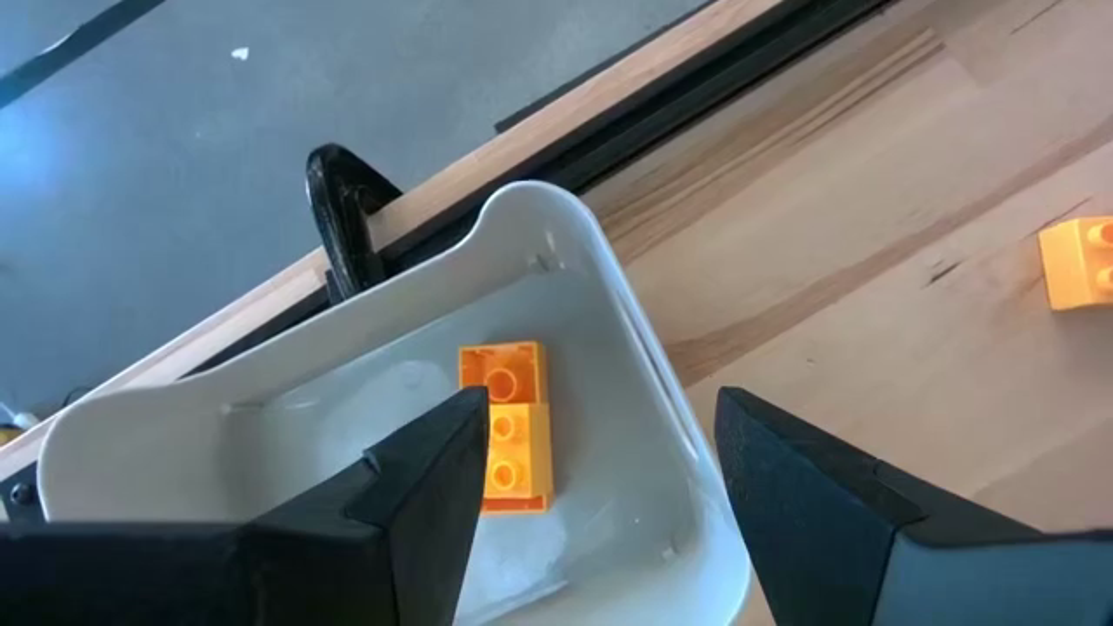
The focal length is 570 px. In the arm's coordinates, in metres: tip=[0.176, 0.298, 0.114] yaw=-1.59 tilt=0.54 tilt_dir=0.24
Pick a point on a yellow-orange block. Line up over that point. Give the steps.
Yellow-orange block: at (1075, 242)
Going straight down, the gripper lands at: (634, 417)
Error right in the picture ≈ 0.164 m
Error up in the picture ≈ 0.063 m
Picture right, in the arm's axes = (cos(yaw), sin(yaw)) = (cos(-1.59), sin(-1.59)) = (-0.019, -1.000)
Picture up, in the arm's axes = (-sin(yaw), cos(yaw)) = (1.000, -0.019)
Move = error right · picture right + error up · picture up = 0.164 · (-0.019, -1.000) + 0.063 · (1.000, -0.019) = (0.060, -0.165) m
New position = tip + move = (0.176, 0.298) + (0.060, -0.165) = (0.236, 0.133) m
Length of the move = √(0.060² + (-0.165)²) = 0.176 m
Already lined up (within 0.02 m)? 0.176 ≥ 0.02, so no
